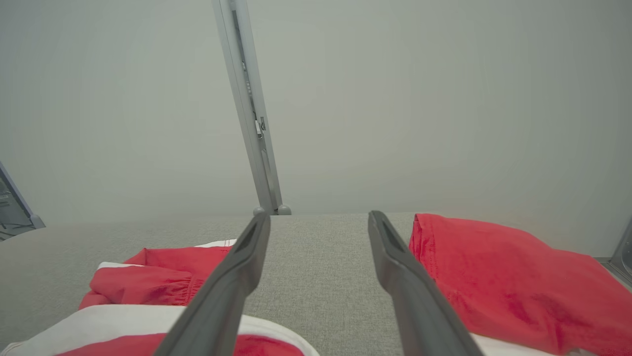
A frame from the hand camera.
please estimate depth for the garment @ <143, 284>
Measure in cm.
About 21.8 cm.

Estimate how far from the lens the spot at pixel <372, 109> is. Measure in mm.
About 589 mm.

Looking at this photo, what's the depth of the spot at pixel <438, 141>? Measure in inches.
About 23.4 in.

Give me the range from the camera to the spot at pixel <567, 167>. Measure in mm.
About 562 mm.

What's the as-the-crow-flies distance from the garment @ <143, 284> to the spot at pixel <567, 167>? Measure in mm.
About 848 mm.

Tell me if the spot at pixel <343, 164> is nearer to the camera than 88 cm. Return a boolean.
True

